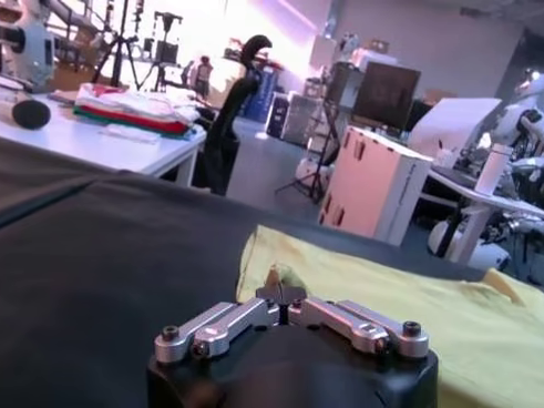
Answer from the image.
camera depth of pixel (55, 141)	0.67 m
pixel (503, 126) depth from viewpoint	2.65 m
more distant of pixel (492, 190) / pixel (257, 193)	pixel (257, 193)
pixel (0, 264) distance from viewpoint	0.31 m
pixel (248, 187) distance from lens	3.32 m
